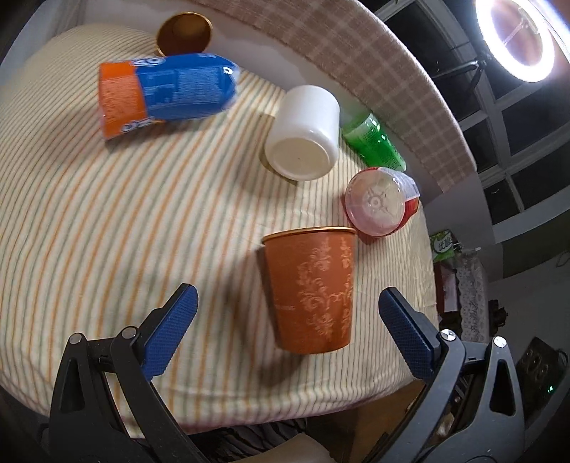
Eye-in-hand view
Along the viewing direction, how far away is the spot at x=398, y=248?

approximately 33.2cm

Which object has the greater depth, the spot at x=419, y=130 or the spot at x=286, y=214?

the spot at x=419, y=130

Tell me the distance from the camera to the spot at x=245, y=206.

approximately 18.8cm

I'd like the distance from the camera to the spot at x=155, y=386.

approximately 9.4cm

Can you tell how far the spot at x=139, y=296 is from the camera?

approximately 11.4cm

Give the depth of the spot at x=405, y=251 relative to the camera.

approximately 33.6cm

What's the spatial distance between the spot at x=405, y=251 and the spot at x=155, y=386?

approximately 38.2cm

